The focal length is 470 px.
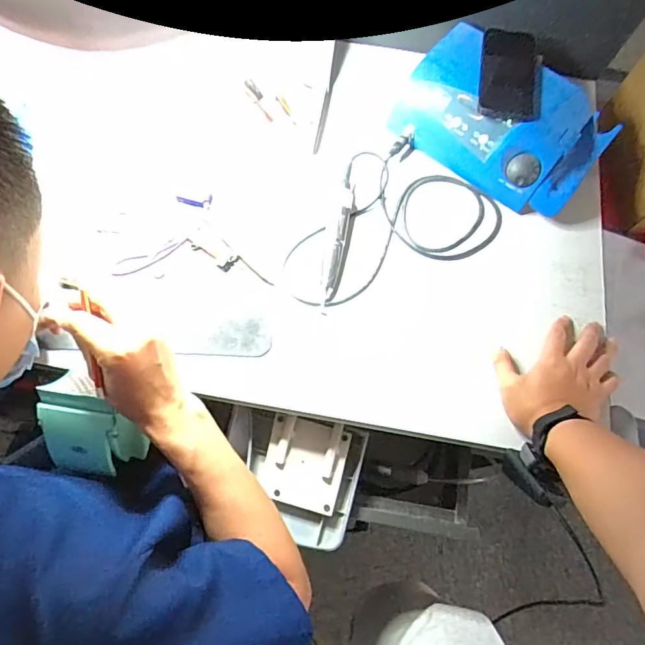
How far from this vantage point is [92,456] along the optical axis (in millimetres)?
487

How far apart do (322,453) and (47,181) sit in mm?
489

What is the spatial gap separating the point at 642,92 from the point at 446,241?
1.507 ft

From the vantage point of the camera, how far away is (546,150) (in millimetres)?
632

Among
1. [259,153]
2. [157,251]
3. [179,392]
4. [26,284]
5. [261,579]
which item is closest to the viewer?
[26,284]

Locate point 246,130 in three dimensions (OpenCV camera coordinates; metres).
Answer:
(-0.108, -0.274, 0.674)

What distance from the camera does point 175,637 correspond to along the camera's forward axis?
11.77 inches

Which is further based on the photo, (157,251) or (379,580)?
(379,580)

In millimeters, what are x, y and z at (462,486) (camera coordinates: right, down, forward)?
(188, 221, 632)

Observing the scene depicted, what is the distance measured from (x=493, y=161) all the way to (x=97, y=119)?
541 mm

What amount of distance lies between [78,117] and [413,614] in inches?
32.74

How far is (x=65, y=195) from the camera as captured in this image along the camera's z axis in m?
0.60

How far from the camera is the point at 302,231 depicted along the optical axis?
1.994 feet

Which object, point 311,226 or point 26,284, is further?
point 311,226

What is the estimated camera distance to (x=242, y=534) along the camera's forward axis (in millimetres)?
460

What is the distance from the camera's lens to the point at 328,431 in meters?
0.59

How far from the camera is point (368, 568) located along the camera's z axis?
1.27 metres

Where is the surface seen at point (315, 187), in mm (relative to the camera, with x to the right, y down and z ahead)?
(-9, -181, 635)

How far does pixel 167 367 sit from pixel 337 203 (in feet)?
1.01

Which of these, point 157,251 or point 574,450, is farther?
point 157,251

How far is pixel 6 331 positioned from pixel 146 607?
193mm

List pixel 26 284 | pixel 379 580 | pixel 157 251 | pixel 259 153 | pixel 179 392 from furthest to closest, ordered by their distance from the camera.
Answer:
pixel 379 580
pixel 259 153
pixel 157 251
pixel 179 392
pixel 26 284

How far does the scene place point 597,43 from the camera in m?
0.74
